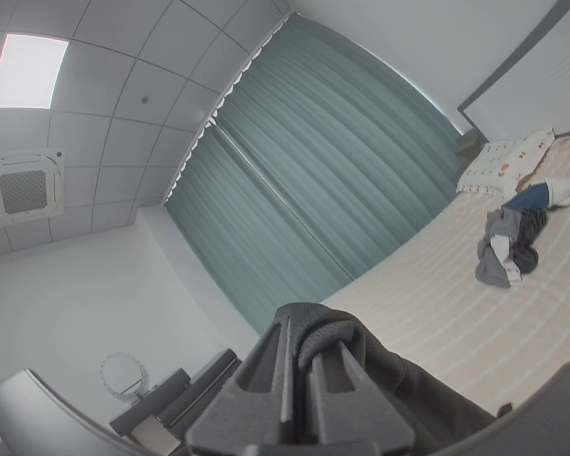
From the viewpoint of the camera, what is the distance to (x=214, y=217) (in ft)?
8.42

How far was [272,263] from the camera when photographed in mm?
2319

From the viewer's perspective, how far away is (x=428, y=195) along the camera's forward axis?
4.858ft

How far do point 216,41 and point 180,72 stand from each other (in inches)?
19.68

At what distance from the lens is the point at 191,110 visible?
6.579 feet

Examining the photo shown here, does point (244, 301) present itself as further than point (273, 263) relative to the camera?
Yes

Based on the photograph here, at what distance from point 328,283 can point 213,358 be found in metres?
1.82

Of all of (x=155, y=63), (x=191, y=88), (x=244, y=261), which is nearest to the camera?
(x=155, y=63)

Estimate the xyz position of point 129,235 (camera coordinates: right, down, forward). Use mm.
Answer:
(-2470, 142, 2654)

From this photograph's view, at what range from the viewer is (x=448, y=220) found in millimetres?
1002

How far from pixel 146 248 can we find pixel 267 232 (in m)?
2.00

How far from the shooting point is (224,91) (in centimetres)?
207.5

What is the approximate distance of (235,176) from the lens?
2.29m

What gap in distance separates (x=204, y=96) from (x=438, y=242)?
267.5cm

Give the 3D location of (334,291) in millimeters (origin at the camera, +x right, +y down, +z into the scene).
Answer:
(532, 699, 2058)

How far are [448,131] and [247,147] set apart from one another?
2.08 meters

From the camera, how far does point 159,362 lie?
187.6cm

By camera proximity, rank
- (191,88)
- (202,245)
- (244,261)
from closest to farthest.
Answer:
(191,88), (244,261), (202,245)

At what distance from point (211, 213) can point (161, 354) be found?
1.93 m

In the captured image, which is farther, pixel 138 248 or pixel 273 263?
pixel 138 248

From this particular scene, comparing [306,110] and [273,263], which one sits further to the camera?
[273,263]

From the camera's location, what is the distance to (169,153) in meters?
2.31

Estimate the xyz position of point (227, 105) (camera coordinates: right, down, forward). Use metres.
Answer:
(-0.730, -1.522, 2.141)
